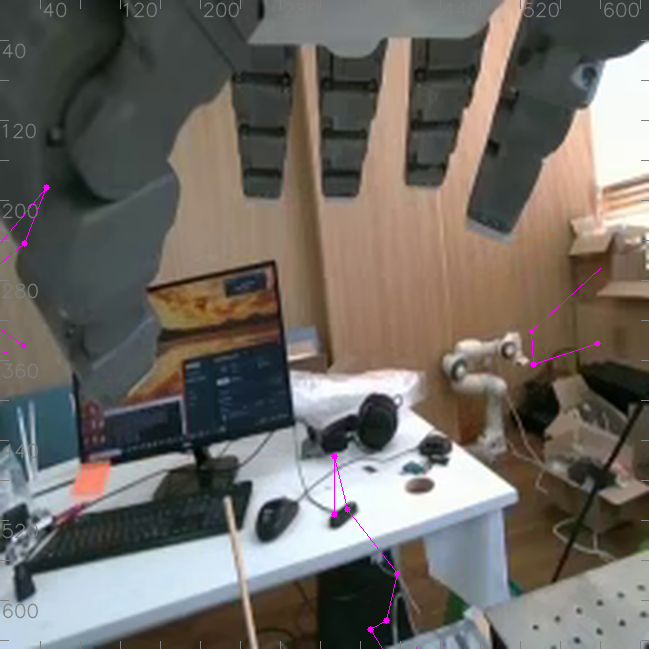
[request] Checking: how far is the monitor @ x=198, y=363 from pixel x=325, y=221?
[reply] approx 1.60 metres
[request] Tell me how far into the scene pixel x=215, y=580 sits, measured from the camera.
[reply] Somewhere near 0.65 metres.
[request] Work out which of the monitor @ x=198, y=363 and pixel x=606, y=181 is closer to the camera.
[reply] Going with the monitor @ x=198, y=363.
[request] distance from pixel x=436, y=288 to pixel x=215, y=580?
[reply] approx 2.21 metres
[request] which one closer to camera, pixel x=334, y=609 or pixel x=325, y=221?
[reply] Pixel x=334, y=609.
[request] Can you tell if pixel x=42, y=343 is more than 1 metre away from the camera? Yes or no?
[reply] yes
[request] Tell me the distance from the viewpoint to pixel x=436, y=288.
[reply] Estimated at 2.61 metres.
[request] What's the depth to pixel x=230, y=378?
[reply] About 0.98 metres.
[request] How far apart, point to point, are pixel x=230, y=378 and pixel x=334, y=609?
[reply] I'd say 0.50 metres.
